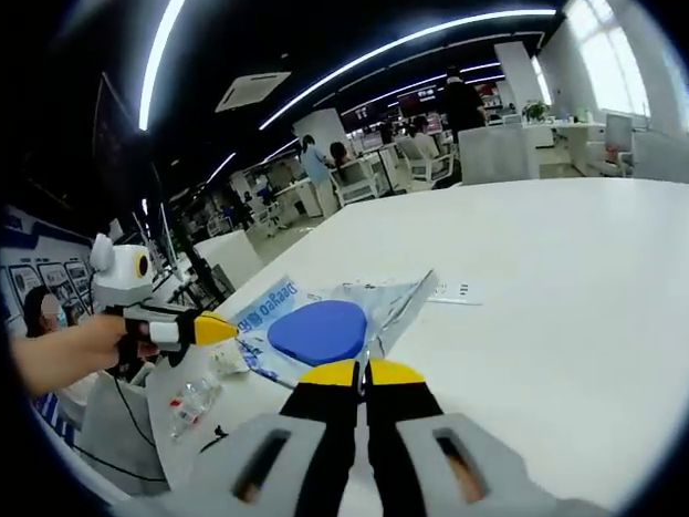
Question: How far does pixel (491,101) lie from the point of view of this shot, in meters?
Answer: Roughly 3.699 meters

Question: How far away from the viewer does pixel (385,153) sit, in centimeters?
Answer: Roughly 353.2 centimeters

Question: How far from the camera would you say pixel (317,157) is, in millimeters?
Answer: Roughly 3393 millimeters

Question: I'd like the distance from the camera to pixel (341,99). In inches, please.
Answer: Roughly 181.8 inches

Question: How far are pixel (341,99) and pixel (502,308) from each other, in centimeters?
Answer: Roughly 582.8 centimeters

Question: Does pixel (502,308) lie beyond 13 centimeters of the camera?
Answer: Yes

